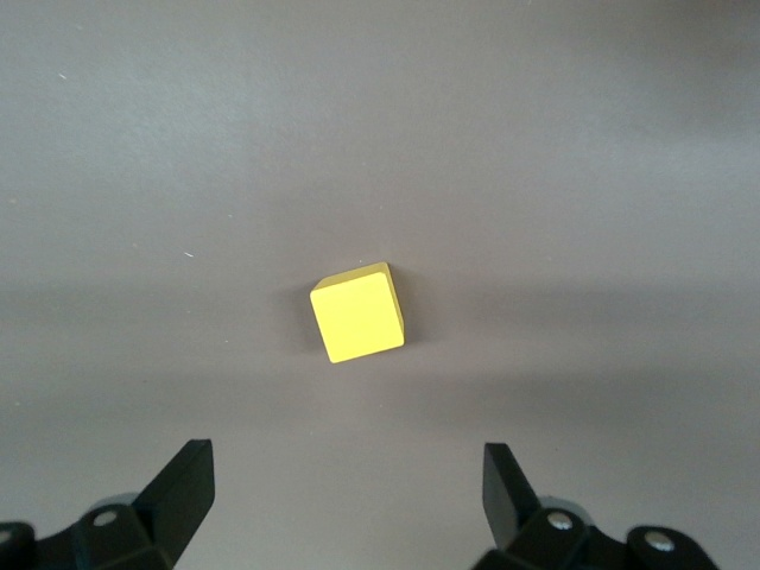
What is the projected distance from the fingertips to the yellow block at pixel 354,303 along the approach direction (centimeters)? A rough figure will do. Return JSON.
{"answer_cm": 13}
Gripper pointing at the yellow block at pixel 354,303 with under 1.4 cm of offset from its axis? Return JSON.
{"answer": false}
